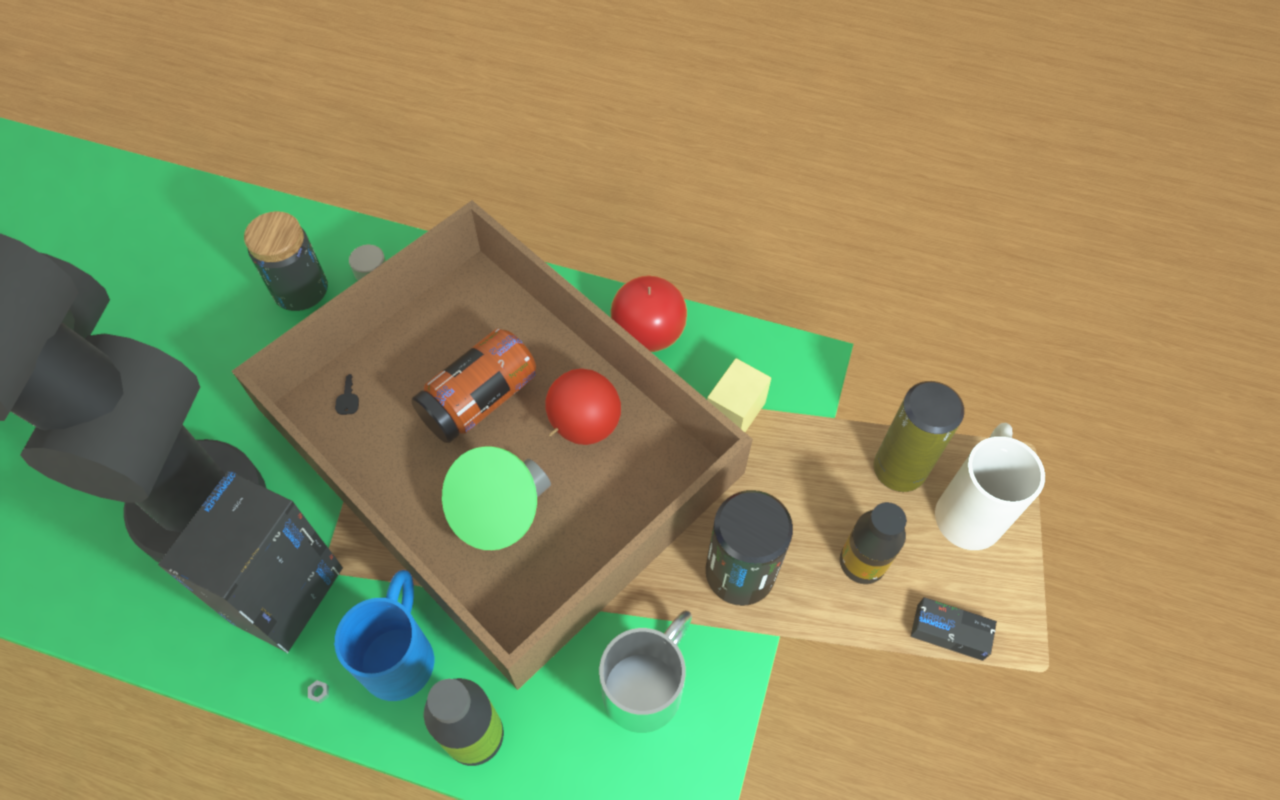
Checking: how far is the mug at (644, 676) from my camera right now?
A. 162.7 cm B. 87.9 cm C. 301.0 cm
B
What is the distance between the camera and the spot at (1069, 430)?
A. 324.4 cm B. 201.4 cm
B
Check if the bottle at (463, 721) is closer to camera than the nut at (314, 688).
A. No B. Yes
B
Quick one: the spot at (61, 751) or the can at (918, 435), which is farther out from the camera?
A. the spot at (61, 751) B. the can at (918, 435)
A
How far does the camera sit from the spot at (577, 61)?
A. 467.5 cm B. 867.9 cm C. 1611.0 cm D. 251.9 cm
D
